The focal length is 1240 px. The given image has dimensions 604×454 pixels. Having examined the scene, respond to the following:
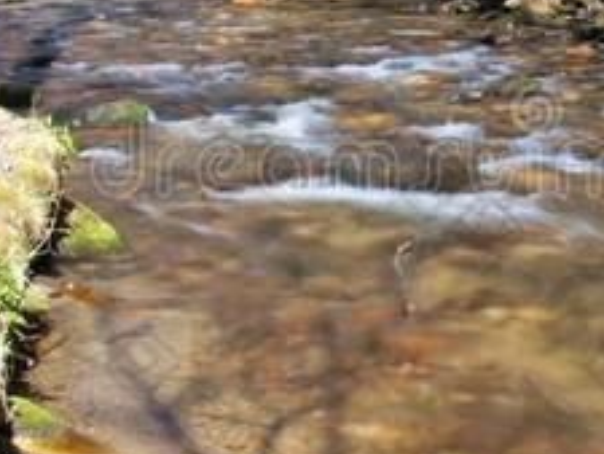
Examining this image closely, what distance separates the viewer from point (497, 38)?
12.2 meters

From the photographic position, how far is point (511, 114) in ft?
29.3

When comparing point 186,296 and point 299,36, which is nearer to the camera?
point 186,296

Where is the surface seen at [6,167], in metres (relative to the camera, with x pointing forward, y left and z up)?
(5.85, 1.36, 0.28)

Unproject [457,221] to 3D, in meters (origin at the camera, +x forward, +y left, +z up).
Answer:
(6.33, -0.80, 0.03)

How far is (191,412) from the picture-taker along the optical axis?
14.0ft

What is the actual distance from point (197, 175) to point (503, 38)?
18.6 ft

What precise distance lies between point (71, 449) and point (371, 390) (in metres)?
1.04

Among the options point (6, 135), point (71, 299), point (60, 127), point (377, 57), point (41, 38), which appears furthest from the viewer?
point (41, 38)

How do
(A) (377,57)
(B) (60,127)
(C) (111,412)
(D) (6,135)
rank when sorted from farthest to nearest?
1. (A) (377,57)
2. (B) (60,127)
3. (D) (6,135)
4. (C) (111,412)

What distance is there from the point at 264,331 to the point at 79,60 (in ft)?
24.9

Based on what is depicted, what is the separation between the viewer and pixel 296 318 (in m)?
5.06

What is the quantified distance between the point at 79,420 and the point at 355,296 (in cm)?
148

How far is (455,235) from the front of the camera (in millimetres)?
6117

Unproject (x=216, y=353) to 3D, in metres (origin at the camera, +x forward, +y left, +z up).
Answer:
(4.74, 0.32, -0.47)

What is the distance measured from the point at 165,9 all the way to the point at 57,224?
34.0 ft

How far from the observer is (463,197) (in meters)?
6.78

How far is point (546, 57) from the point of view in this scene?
36.3 feet

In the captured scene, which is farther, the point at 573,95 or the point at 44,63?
the point at 44,63

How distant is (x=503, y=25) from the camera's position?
13115 mm

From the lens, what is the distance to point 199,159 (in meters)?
7.85

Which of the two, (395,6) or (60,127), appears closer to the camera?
(60,127)

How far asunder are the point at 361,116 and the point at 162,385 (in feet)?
15.7
